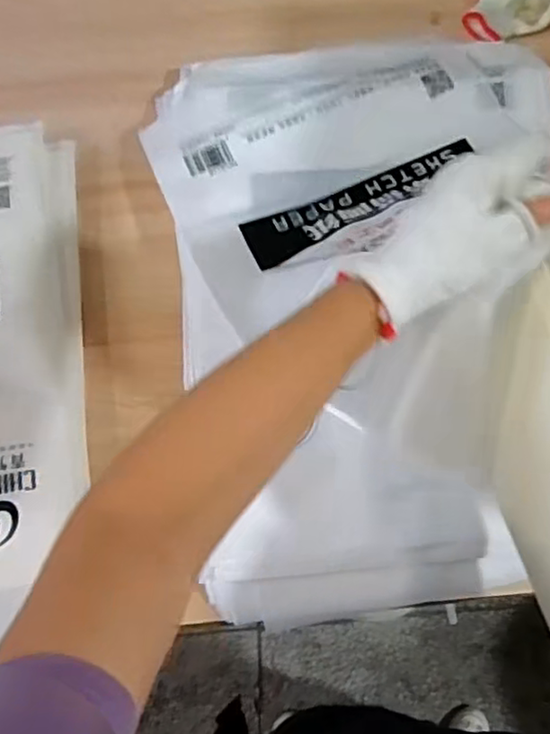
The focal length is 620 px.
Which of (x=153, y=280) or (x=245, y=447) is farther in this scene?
(x=153, y=280)

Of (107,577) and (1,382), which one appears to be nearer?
(107,577)

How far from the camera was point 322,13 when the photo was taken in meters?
0.946

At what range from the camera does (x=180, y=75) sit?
85.8 centimetres

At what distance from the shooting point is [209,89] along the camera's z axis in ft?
2.668

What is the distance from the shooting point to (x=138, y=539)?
321 mm

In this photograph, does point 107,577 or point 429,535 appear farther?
point 429,535

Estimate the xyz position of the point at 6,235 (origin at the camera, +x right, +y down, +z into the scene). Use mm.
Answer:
(-278, -133, 749)

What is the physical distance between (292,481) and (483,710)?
0.938m

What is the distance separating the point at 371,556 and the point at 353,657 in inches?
32.31

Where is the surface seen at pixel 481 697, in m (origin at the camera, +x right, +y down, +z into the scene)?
(0.430, 0.694, 1.177)

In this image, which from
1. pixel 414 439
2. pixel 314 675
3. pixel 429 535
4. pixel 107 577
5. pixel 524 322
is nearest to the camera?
pixel 107 577

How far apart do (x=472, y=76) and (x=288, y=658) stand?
1120 millimetres

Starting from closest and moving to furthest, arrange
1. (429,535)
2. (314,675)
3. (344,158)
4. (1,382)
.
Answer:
(429,535) → (1,382) → (344,158) → (314,675)

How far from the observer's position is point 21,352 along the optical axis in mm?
676

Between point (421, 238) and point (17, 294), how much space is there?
496mm

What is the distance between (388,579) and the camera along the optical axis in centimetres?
56.8

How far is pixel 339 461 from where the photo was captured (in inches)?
22.64

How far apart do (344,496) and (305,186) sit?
36.5 cm

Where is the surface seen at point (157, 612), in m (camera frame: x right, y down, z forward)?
(-0.056, 0.123, 0.310)

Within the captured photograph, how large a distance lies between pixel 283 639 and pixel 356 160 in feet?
3.274

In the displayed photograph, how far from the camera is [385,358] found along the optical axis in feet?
1.509

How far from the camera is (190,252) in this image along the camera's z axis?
2.326 feet
